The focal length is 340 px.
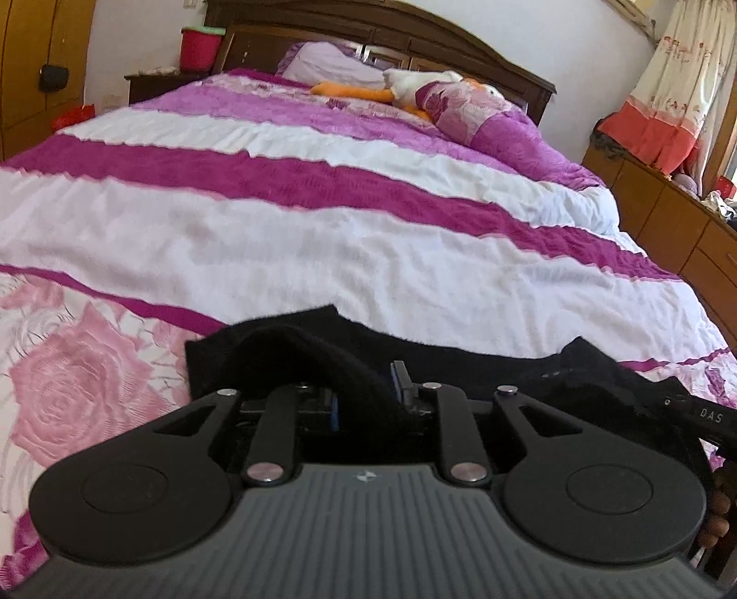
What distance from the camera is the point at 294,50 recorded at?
1.433m

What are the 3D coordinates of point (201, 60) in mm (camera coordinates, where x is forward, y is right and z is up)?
(1356, -875, 1197)

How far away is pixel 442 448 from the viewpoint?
6.8 centimetres

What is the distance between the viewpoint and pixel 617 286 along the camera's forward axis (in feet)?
1.404

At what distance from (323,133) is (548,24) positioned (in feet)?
6.319

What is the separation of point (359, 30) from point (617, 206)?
182.7cm

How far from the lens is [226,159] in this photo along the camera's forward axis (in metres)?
0.472

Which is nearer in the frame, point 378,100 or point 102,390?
point 102,390

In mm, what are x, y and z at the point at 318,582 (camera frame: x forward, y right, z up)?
(34, -7, -41)

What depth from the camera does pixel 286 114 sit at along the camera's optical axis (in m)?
0.841

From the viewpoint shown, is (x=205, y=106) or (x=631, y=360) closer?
(x=631, y=360)

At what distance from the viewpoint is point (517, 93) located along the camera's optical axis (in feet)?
5.627

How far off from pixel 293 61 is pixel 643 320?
5.814 ft

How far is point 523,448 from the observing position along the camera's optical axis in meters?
0.064

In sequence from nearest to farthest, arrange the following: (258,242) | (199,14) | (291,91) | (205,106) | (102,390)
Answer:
(102,390), (258,242), (205,106), (291,91), (199,14)

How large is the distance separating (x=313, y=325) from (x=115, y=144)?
0.567 meters

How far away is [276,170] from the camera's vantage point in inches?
18.34

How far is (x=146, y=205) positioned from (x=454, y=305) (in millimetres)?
329

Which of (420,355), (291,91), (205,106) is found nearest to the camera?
(420,355)

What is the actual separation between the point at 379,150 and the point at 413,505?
0.646 m

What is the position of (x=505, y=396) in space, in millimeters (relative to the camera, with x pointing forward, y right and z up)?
(92, 40, -31)

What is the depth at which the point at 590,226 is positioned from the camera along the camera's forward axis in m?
0.698

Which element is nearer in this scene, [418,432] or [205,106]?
[418,432]
